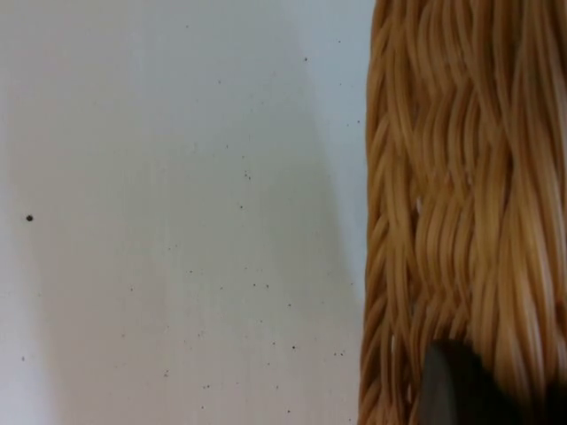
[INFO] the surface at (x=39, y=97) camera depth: 0.21 m.
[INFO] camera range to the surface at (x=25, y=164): 0.21 m.
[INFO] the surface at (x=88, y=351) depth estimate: 0.22 m.
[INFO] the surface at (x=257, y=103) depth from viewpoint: 0.25 m.
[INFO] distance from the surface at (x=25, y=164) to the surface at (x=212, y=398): 0.12 m.
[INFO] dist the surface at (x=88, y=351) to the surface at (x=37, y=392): 0.02 m.
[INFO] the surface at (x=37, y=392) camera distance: 0.21 m.
